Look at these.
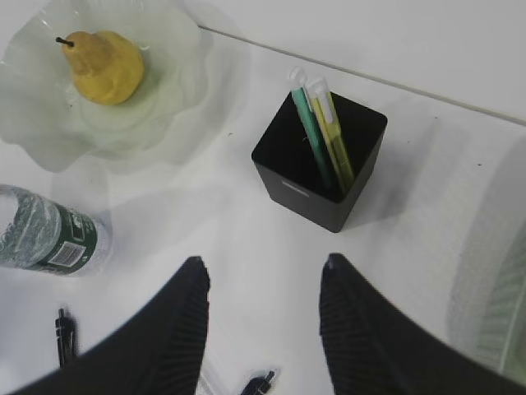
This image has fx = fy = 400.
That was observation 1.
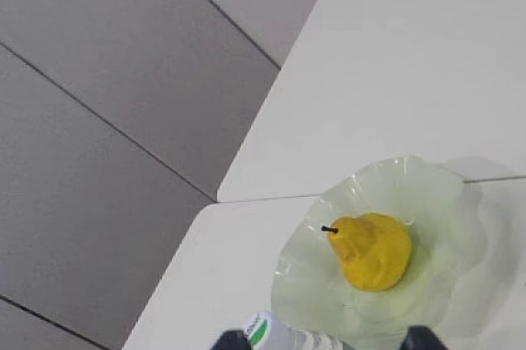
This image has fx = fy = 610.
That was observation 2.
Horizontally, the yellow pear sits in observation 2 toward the right.
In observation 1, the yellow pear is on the left.
